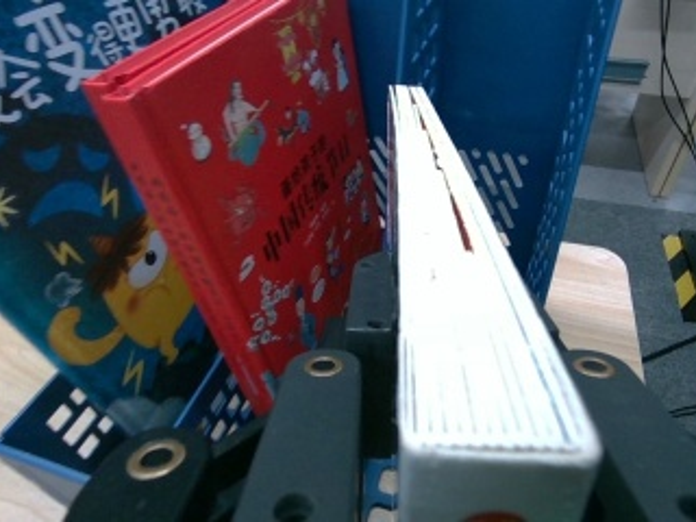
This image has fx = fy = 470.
Of the spot at (351, 264) and the blue book at pixel (48, 207), which has the smaller depth? Answer in JSON. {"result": "blue book at pixel (48, 207)"}
Depth order question: does the spot at (101, 283) come after the spot at (592, 218) going away from the camera? Answer in JSON. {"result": false}
Tell me which of the spot at (9, 199) and the spot at (383, 392) sits nearer to the lens. Answer in JSON. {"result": "spot at (383, 392)"}
Let me check the distance from the spot at (101, 283) to the spot at (592, 218). [cm] Answer in JSON. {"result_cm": 145.9}
depth of the spot at (92, 379)
[cm] Answer in JSON. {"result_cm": 25.4}
How far does the blue book at pixel (48, 207) sit from the spot at (383, 392) in cm? Answer in JSON. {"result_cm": 20.7}
Looking at this photo, what's the depth of the spot at (70, 240) in cm? Answer in JSON. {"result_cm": 23.7}
how far between the spot at (9, 199) and the spot at (92, 379)
[cm] Answer in JSON. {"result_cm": 9.8}
